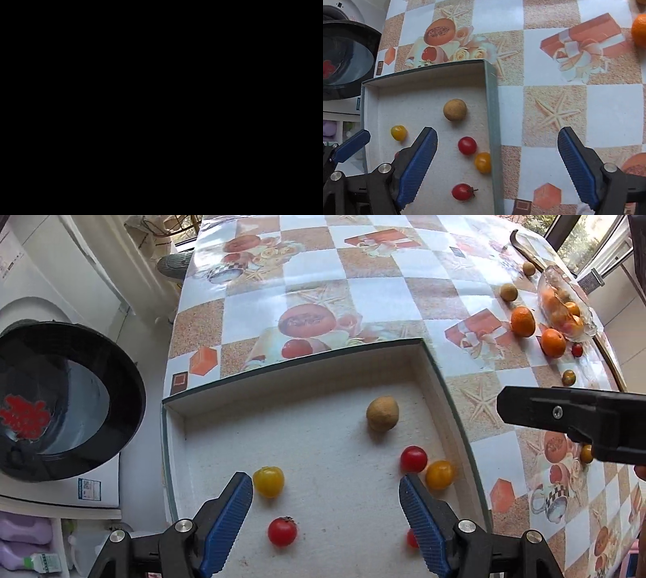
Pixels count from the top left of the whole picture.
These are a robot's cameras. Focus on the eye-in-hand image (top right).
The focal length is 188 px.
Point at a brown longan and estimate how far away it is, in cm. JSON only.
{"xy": [455, 109], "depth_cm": 18.9}
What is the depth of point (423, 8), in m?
0.264
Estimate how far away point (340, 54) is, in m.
0.696
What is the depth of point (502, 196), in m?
0.171
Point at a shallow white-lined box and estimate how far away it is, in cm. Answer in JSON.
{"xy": [492, 104], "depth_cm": 17.7}
